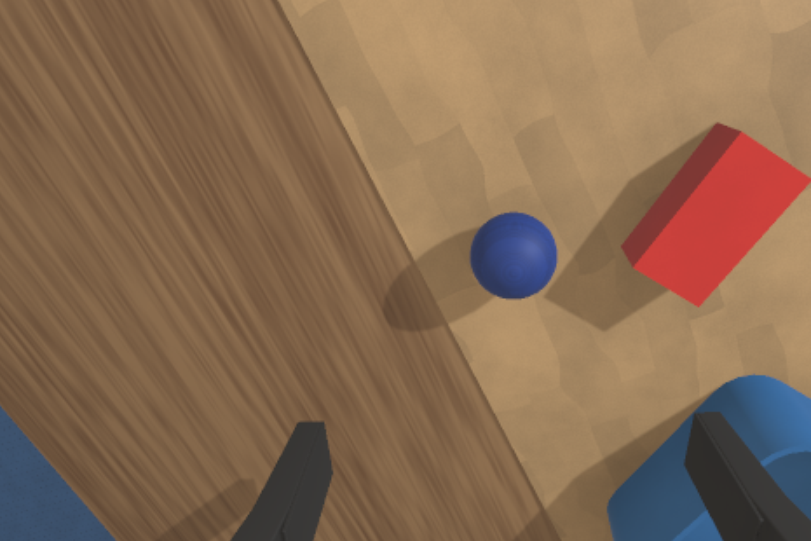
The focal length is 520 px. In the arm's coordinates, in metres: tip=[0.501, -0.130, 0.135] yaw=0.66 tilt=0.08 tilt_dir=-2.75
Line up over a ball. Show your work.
Ball: pixel (513, 255)
Where the gripper would land: (507, 289)
Gap right in the image ~ 0.002 m
Gap up in the image ~ 0.016 m
Image right, in the arm's axes = (cos(yaw), sin(yaw)) = (cos(0.66), sin(0.66)) = (0.790, 0.613)
Image up, in the arm's axes = (-sin(yaw), cos(yaw)) = (-0.613, 0.790)
Move = gap right * image right + gap up * image up = 0.002 * (0.790, 0.613) + 0.016 * (-0.613, 0.790) = (-0.008, 0.014) m
Goal = tip + move = (0.501, -0.130) + (-0.008, 0.014) = (0.493, -0.116) m
Length of the move = sqrt((-0.008)**2 + 0.014**2) = 0.016 m
Lined up before moving (within 0.02 m)? 0.016 < 0.02, so yes
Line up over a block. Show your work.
Block: pixel (712, 213)
Where the gripper would land: (507, 289)
Gap right in the image ~ 0.085 m
Gap up in the image ~ 0.030 m
Image right, in the arm's axes = (cos(yaw), sin(yaw)) = (cos(0.66), sin(0.66)) = (0.790, 0.613)
Image up, in the arm's axes = (-sin(yaw), cos(yaw)) = (-0.613, 0.790)
Move = gap right * image right + gap up * image up = 0.085 * (0.790, 0.613) + 0.030 * (-0.613, 0.790) = (0.049, 0.076) m
Goal = tip + move = (0.501, -0.130) + (0.049, 0.076) = (0.550, -0.054) m
Length of the move = sqrt(0.049**2 + 0.076**2) = 0.090 m
Lined up before moving (within 0.02 m)? 0.090 >= 0.02, so no
